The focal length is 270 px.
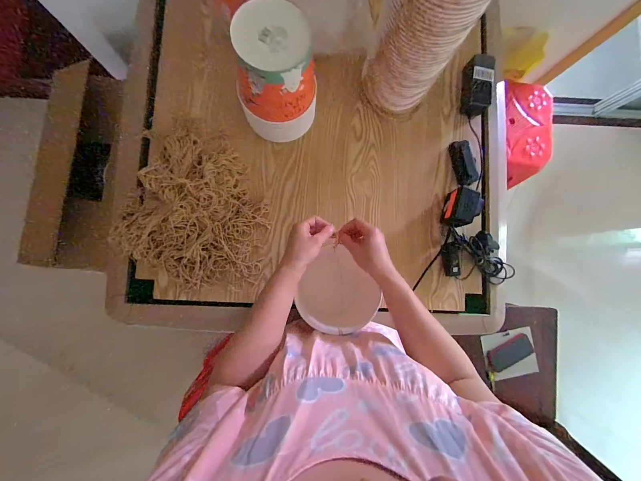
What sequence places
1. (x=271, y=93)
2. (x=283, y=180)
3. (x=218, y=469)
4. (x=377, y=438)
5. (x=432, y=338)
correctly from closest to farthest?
1. (x=218, y=469)
2. (x=377, y=438)
3. (x=432, y=338)
4. (x=271, y=93)
5. (x=283, y=180)

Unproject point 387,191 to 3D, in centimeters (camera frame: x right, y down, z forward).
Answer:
(16.5, -12.0, 67.3)

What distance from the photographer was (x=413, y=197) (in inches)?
26.54

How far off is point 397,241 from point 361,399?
424 millimetres

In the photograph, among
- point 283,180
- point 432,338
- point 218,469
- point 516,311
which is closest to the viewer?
point 218,469

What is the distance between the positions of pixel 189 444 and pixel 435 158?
0.716m

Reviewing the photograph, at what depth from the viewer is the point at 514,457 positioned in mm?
240

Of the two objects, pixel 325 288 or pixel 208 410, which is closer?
pixel 208 410

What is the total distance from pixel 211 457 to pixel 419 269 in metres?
0.541

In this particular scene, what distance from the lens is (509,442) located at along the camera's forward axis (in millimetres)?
253

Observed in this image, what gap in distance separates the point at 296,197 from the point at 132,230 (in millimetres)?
351

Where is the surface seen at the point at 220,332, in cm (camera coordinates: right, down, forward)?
(-22.4, 20.6, 61.3)

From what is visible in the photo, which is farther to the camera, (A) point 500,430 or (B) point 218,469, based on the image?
(A) point 500,430

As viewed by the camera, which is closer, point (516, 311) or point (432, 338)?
point (432, 338)

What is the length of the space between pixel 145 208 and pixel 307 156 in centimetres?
37.1

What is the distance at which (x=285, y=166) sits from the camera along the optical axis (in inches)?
25.91

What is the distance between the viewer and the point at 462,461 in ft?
0.784

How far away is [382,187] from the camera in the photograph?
0.672m

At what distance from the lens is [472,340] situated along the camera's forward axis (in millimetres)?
1000

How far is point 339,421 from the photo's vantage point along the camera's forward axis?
0.280 m

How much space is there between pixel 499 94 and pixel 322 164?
523 mm

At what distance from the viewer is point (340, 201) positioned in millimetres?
659

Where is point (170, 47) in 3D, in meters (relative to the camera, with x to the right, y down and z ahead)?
(-0.349, -0.449, 0.639)
